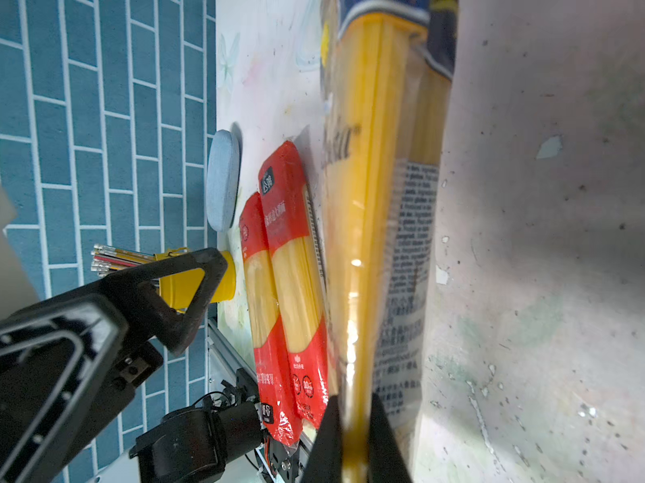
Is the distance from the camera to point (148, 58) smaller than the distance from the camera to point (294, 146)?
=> no
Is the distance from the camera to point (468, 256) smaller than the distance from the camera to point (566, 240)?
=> no
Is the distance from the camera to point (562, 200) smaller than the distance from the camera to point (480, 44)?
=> yes
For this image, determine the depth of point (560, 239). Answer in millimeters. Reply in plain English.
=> The depth of point (560, 239) is 130 millimeters.
